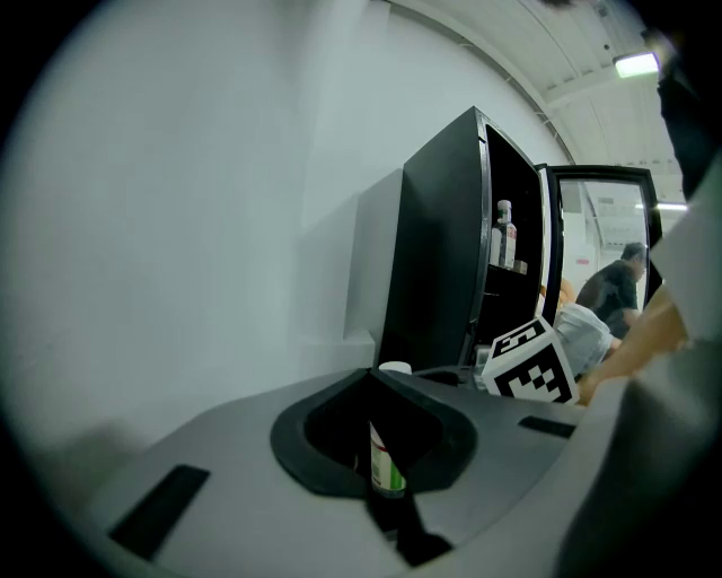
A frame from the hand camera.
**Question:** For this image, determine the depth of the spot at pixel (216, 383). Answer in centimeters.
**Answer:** 40.9 centimeters

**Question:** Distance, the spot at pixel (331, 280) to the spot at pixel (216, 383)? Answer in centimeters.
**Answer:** 51.9 centimeters

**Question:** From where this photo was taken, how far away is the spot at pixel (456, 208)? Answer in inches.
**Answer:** 13.4 inches

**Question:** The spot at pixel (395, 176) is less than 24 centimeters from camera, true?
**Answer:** no

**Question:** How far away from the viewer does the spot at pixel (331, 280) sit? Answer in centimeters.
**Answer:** 49.6 centimeters

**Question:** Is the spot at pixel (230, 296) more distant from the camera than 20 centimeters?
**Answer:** yes

